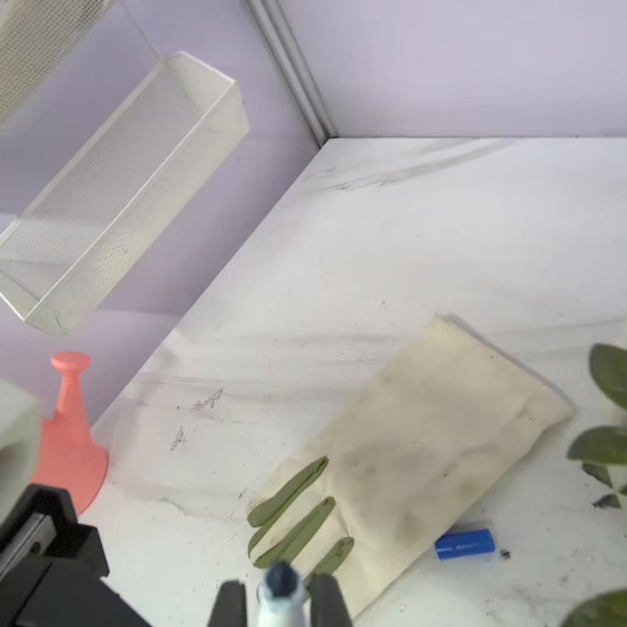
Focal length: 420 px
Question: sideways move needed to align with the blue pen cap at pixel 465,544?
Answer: 12.4 centimeters to the right to line up with the blue pen cap at pixel 465,544.

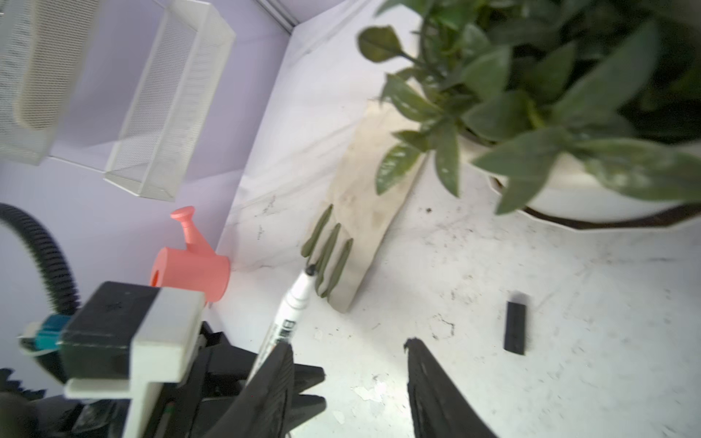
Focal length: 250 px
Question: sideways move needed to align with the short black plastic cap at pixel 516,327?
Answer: 13.0 centimeters to the right to line up with the short black plastic cap at pixel 516,327.

